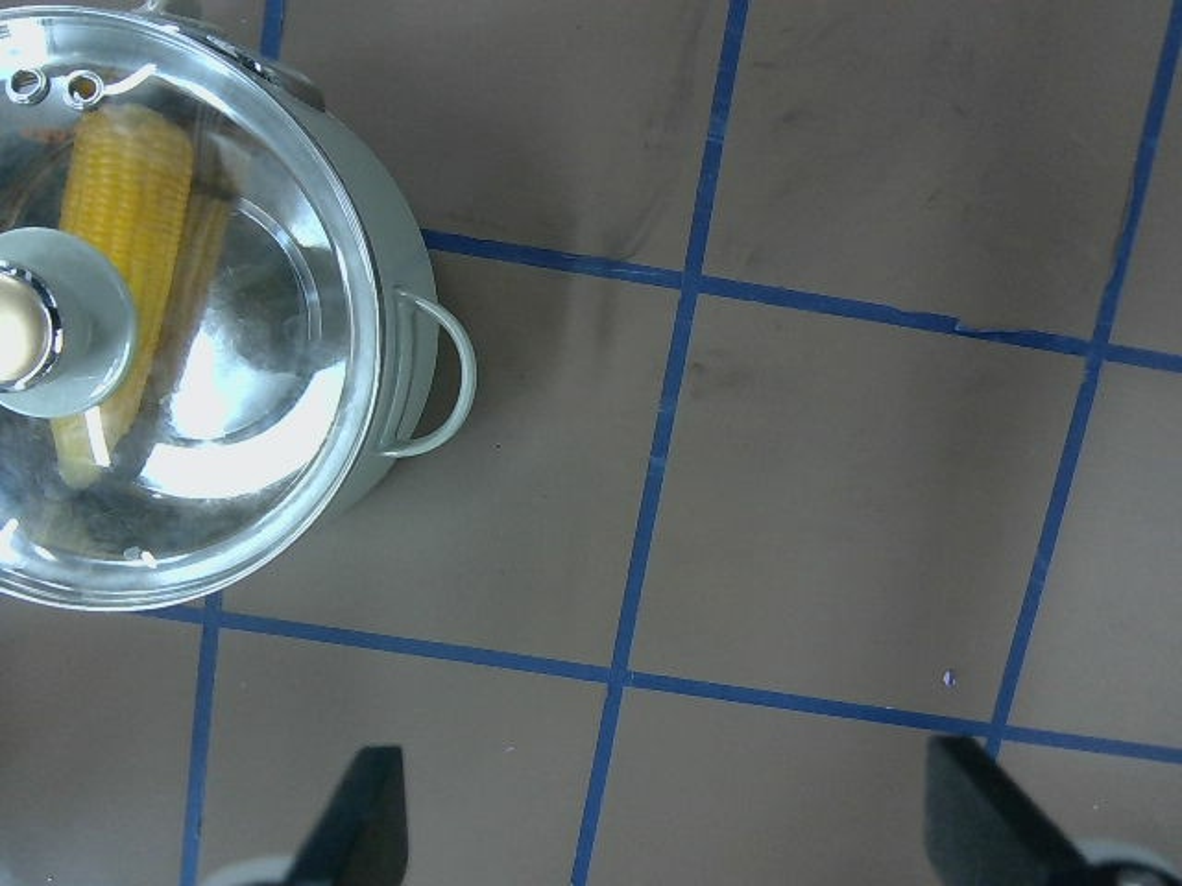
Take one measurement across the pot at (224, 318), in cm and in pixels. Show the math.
Physical size ≈ 21.9 cm
Edge pixels: (238, 47), (238, 580)
Size in pixels = 580 - 47 = 533 px
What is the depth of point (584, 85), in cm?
45.5
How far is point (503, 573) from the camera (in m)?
0.50
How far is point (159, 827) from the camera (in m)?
0.53
